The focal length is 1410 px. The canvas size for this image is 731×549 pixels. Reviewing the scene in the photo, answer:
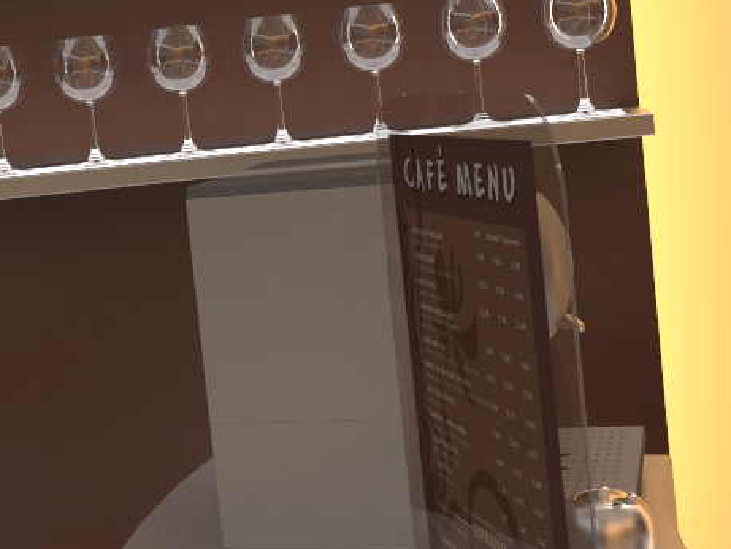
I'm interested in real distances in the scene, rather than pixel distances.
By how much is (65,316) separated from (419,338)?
5.86 ft

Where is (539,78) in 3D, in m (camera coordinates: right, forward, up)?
(0.30, 2.49, 0.34)

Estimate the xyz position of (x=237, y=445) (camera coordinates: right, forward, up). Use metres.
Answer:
(-0.12, 1.30, -0.16)

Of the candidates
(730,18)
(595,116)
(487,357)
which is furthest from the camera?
(730,18)

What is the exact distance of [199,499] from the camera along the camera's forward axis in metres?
1.49

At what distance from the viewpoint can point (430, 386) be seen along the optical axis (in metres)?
0.86

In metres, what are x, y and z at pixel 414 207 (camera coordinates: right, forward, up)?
(0.03, 0.85, 0.04)

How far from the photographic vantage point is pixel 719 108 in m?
3.20

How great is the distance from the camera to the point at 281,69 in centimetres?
234

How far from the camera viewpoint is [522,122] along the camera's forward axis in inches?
27.0

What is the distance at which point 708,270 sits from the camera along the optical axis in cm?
327

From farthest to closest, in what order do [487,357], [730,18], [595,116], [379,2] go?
[730,18], [379,2], [595,116], [487,357]

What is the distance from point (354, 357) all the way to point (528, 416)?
21.3 inches

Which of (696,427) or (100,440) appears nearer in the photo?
(100,440)

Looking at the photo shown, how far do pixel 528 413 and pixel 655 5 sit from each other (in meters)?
2.62

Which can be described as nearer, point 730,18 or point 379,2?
point 379,2

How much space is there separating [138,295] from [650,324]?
912mm

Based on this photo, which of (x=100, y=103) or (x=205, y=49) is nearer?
(x=205, y=49)

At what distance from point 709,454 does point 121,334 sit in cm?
148

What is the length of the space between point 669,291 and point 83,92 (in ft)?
5.09

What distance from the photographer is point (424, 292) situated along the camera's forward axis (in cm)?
85

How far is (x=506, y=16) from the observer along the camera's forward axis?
7.65 feet

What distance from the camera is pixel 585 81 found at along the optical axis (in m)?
2.36
